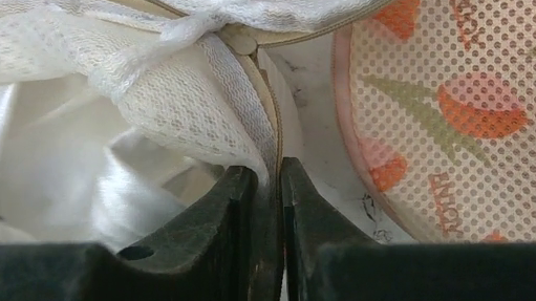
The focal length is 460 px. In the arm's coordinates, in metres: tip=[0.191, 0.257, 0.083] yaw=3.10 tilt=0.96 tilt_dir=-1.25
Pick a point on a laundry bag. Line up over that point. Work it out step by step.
Laundry bag: at (533, 79)
Spot straight below the gripper: (337, 147)
Offset right in the picture ≈ 0.079 m
Offset up in the picture ≈ 0.027 m
Picture right, in the arm's axes = (cos(yaw), sin(yaw)) = (cos(3.10), sin(3.10)) = (-0.999, 0.042)
Picture up, in the arm's axes = (-sin(yaw), cos(yaw)) = (-0.042, -0.999)
Move = offset right * picture right + offset up * picture up = 0.079 * (-0.999, 0.042) + 0.027 * (-0.042, -0.999) = (-0.080, -0.024) m
Target = tip + move = (0.191, 0.257) + (-0.080, -0.024) = (0.111, 0.233) m
Distance to move = sqrt((-0.080)^2 + (-0.024)^2) = 0.084 m
Already lined up (within 0.02 m)? 0.084 >= 0.02, so no
